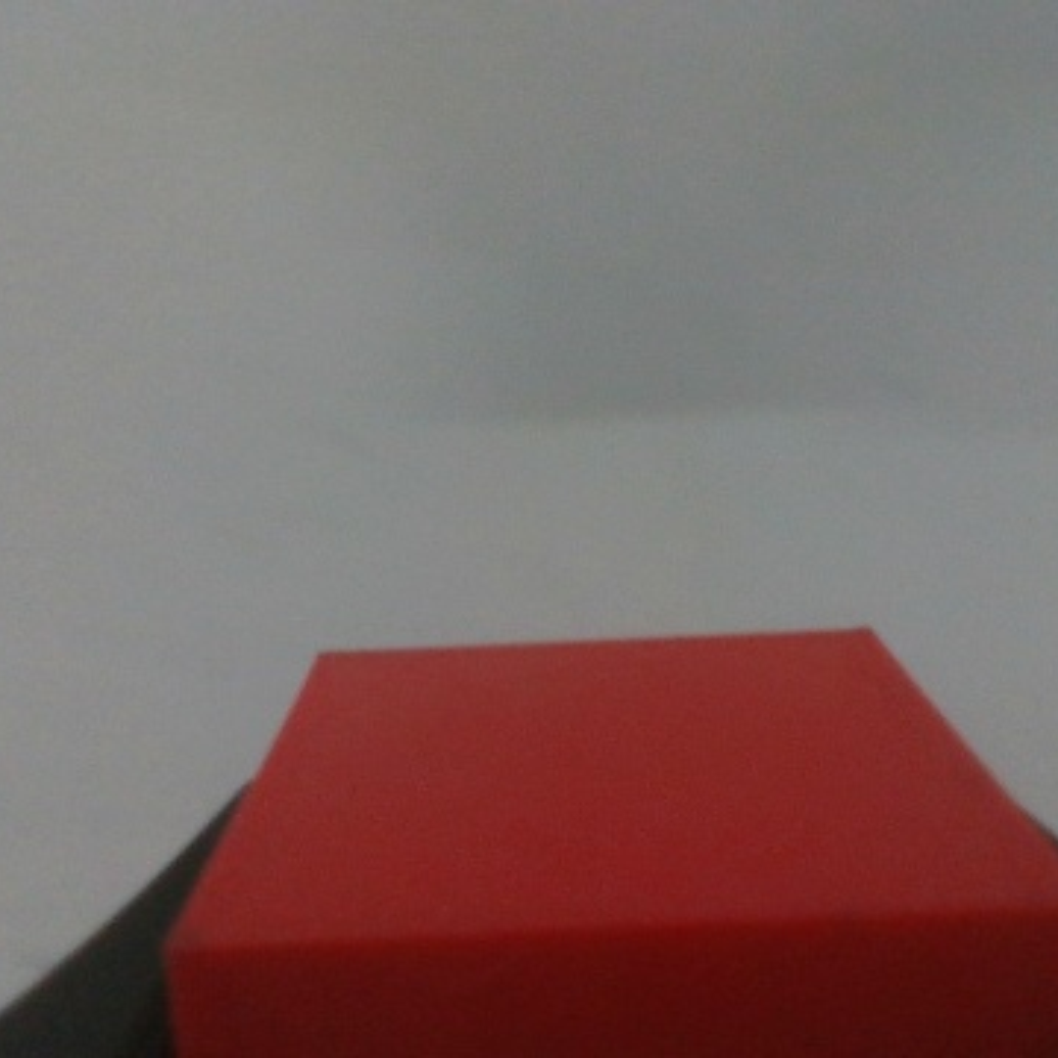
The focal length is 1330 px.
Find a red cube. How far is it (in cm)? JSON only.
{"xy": [659, 847], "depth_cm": 10.0}
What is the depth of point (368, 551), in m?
0.192
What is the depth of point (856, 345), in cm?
19.2
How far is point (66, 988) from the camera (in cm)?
8.3
